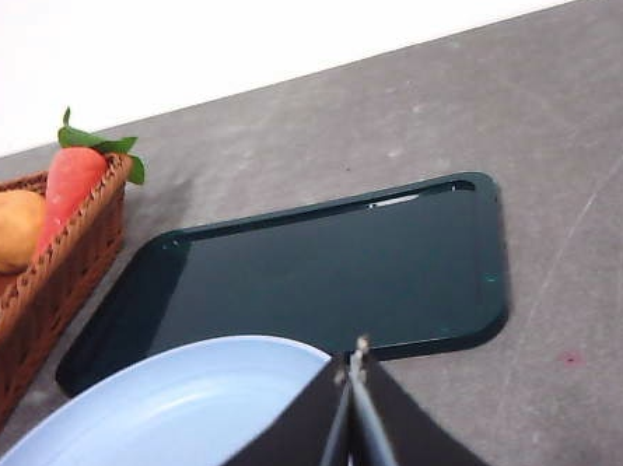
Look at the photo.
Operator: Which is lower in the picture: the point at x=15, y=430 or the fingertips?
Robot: In the picture, the point at x=15, y=430 appears lower than the fingertips.
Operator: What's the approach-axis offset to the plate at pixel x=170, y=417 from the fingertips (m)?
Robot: Something like 0.151 m.
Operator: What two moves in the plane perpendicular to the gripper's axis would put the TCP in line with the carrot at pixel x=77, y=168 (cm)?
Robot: Aligning the claw with the carrot at pixel x=77, y=168 in the gripper's frame takes 19.8 cm to the left and 4.1 cm down.
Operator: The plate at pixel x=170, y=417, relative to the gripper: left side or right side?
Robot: Pretty sure it's left.
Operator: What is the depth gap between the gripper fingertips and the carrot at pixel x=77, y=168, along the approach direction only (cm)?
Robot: The carrot at pixel x=77, y=168 is 33.4 cm ahead.
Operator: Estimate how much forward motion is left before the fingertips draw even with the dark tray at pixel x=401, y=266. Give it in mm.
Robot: That'd be 220 mm.
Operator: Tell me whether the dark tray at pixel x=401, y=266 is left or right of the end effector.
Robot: Right for the dark tray at pixel x=401, y=266.
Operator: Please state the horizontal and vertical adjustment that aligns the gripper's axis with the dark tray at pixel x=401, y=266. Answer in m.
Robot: Move 0.029 m to the right and 0.070 m down.
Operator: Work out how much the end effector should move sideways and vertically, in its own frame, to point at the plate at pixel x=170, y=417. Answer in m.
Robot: In the gripper's frame, pointing the fingers straight at the plate at pixel x=170, y=417 calls for a shift of 0.091 m to the left and 0.123 m down.
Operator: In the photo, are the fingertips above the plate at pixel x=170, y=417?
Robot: Yes.
